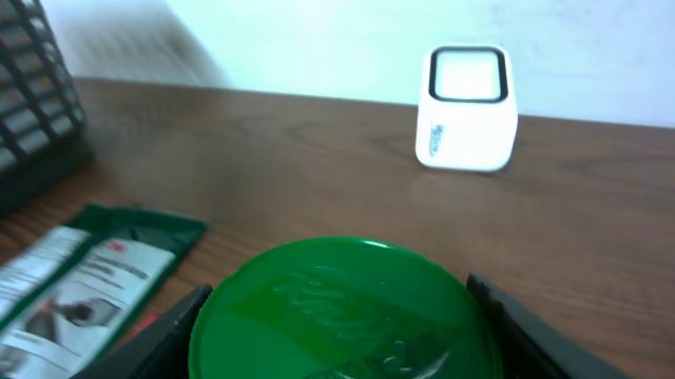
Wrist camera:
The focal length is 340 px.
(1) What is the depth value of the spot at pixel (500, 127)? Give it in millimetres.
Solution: 308 millimetres
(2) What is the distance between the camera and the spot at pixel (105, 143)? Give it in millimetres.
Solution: 439 millimetres
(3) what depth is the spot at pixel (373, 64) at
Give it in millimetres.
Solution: 457 millimetres
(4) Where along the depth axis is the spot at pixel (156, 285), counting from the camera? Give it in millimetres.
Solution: 249 millimetres
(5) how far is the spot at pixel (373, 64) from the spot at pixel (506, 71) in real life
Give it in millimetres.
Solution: 176 millimetres
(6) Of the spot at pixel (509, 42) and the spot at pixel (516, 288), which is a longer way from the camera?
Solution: the spot at pixel (509, 42)
